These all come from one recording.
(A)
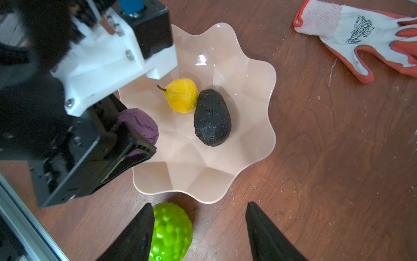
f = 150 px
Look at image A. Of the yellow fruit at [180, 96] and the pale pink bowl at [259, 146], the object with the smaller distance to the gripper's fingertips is the pale pink bowl.
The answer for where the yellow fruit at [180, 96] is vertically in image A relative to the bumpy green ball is up.
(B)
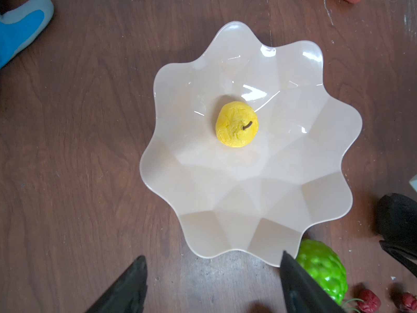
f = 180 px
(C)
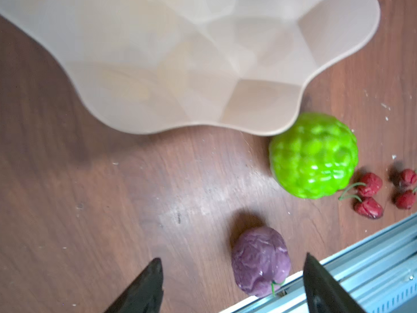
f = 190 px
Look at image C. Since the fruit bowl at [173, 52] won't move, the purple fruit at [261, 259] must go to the left in the image to meet it.
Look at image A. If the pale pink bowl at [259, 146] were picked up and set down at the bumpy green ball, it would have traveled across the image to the left.
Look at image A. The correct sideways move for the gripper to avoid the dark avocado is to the left.
